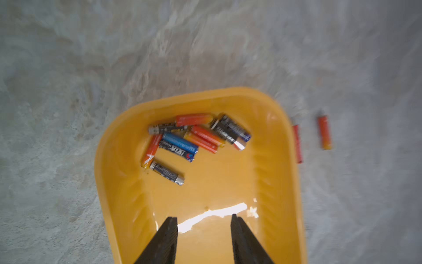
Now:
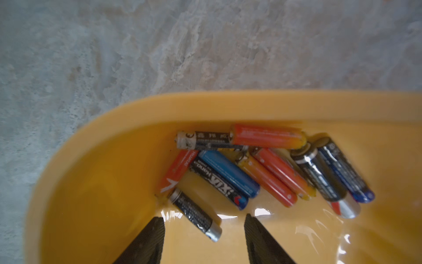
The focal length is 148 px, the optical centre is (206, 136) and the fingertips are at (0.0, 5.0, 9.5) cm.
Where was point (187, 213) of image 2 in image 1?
[162, 173]
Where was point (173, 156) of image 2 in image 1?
[148, 140]
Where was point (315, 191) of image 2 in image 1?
[224, 141]
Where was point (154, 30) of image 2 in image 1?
[123, 76]
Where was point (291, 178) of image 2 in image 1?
[212, 137]
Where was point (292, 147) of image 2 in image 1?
[207, 122]
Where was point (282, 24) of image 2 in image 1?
[189, 68]
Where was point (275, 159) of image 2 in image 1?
[201, 130]
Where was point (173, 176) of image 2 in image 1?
[150, 152]
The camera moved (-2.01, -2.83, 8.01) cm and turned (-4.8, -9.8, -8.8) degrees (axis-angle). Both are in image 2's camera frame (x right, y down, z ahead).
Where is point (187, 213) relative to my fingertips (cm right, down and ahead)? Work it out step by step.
In image 1: (162, 173)
Lens distortion: small
Without the rotation = (162, 173) rotated by (4.8, 9.8, 8.8) degrees = (185, 154)
Disparity in y = 154 - 213 = -59 px
Pixels from centre = 154 - 136 = 18 px
Depth = (focal length × move down - pixels from centre × move ahead) / disparity = (148 × (-2.83) - 18 × 8.01) / (-59) = (-418.84 - 144.18) / (-59) = -563.02 / (-59) = 9.5 cm
Right of the camera ≈ -1.2 cm
Down from the camera ≈ 4.7 cm
From the fingertips = (right, down, depth) - fingertips = (-1.2, 4.7, 9.5) - (0.0, 5.0, 9.5) = (-1.2, -0.3, 0.0) cm
Between the fingers? yes
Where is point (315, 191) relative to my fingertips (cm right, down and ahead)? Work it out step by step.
In image 1: (224, 141)
Lens distortion: small
Without the rotation = (224, 141) rotated by (4.8, 9.8, 8.8) degrees = (250, 133)
Disparity in x = 250 - 315 = -65 px
Pixels from centre = 250 - 206 = 44 px
Depth = (focal length × move right - pixels from centre × move ahead) / disparity = (148 × (-2.01) - 44 × 8.01) / (-65) = (-297.48 - 352.44) / (-65) = -649.92 / (-65) = 10.0 cm
Right of the camera ≈ 7.4 cm
Down from the camera ≈ 3.5 cm
From the fingertips = (right, down, depth) - fingertips = (7.4, 3.5, 10.0) - (0.0, 5.0, 9.5) = (7.4, -1.5, 0.5) cm
Between the fingers? no
